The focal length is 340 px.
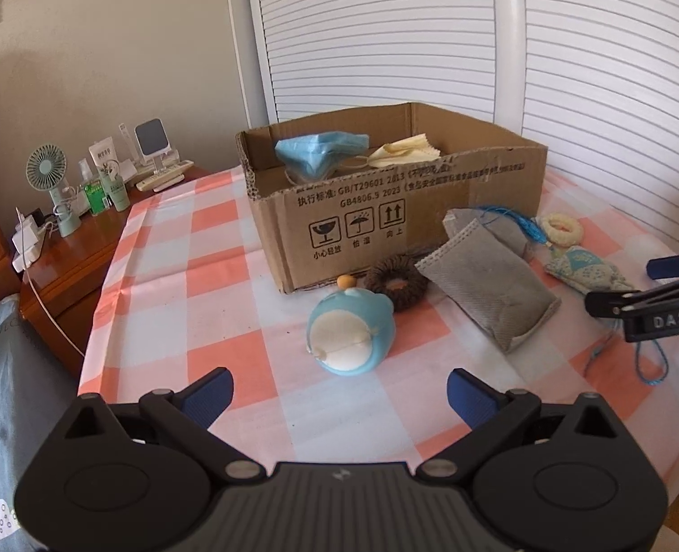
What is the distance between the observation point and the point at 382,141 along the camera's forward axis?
44.0 centimetres

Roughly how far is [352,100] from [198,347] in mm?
691

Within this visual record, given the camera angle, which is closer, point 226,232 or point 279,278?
point 279,278

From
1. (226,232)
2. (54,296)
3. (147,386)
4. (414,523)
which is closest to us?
(414,523)

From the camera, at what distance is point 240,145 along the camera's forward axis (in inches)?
12.35

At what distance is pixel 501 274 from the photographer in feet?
0.637

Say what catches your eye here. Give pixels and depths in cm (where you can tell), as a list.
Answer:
- yellow cloth (408, 152): 35.3 cm
- wooden cabinet (76, 260): 44.8 cm
- blue face mask (320, 154): 29.4 cm
- cardboard box (390, 215): 22.1 cm
- small fan (53, 188)
- brown scrunchie (397, 282)

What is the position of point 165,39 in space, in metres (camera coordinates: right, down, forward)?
(-0.474, -0.651, 0.653)

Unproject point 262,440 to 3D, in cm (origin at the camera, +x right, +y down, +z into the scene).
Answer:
(-4.0, 8.3, 15.3)

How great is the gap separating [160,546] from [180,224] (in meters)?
0.362

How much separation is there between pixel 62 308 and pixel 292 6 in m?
0.854

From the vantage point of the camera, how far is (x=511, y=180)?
0.239 m

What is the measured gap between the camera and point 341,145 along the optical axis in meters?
0.305

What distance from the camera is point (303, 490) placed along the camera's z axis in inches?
2.01

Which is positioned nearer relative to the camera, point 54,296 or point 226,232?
point 226,232

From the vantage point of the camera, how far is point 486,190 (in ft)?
0.780

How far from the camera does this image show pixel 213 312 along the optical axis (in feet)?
0.760

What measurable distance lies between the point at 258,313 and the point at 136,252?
0.188m
